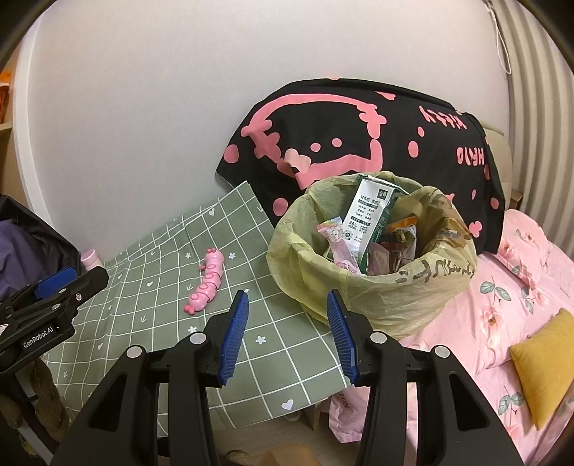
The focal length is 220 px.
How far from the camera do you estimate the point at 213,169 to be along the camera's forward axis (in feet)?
1.54

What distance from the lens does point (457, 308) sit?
397mm

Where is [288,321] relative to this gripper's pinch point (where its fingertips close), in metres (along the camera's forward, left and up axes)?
(0.169, 0.000, -0.076)

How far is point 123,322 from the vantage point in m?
0.30

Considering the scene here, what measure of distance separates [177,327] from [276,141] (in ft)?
1.23

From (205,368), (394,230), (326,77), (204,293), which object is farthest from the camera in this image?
(326,77)

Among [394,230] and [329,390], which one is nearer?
[329,390]

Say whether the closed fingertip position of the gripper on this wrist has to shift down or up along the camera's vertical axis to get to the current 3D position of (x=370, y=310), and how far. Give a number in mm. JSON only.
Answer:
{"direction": "down", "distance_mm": 35}

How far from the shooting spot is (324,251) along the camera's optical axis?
0.33 metres

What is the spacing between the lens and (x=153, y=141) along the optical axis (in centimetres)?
38.3

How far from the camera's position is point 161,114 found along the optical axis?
1.187 feet

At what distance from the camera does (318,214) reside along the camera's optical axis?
341 millimetres

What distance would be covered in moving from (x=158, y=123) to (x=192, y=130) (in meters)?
0.08

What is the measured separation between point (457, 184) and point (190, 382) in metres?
0.78

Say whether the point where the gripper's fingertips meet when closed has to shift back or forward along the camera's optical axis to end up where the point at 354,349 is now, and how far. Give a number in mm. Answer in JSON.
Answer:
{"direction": "back", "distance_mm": 57}

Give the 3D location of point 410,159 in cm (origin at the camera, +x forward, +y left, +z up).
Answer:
(44.3, -29.1, 19.4)

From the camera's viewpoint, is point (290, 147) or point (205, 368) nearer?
point (205, 368)

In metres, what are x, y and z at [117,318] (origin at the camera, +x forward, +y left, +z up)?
(0.303, 0.314, -0.142)

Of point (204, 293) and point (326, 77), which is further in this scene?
point (326, 77)

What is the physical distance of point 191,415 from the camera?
4.1cm

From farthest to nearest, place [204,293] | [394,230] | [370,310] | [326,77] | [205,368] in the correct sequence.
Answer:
[326,77], [204,293], [394,230], [370,310], [205,368]

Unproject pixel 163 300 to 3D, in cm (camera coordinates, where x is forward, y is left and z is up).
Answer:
(34.4, 22.2, -10.5)

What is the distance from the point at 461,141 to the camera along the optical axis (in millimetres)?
505

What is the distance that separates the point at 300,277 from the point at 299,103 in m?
0.34

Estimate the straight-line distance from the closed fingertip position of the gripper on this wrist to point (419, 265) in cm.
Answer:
14.0

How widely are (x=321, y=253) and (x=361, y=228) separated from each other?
0.235ft

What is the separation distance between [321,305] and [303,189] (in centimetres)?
22.2
